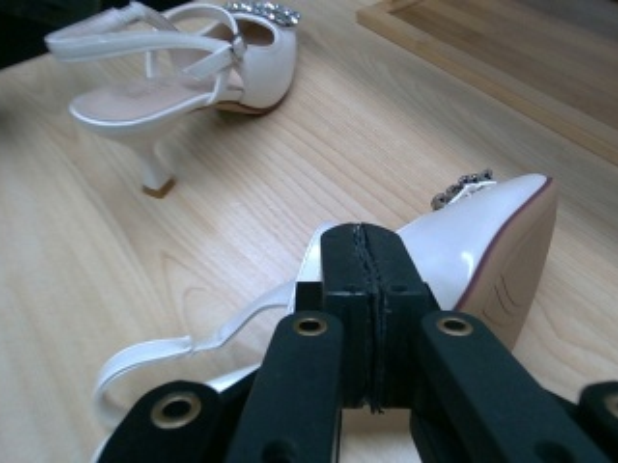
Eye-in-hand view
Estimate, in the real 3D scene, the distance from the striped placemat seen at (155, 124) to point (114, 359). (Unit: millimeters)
can't see any striped placemat
How far away from the viewer does point (371, 147) sit, in millimeters?
about 288 millimetres
What's the z-distance of point (595, 70) from the camera, in millimeters?
about 323 millimetres
Does this frame include the upright shoe? True or false?
true
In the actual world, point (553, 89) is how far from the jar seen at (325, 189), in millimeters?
no jar in this image
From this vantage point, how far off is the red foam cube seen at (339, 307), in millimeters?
not in frame
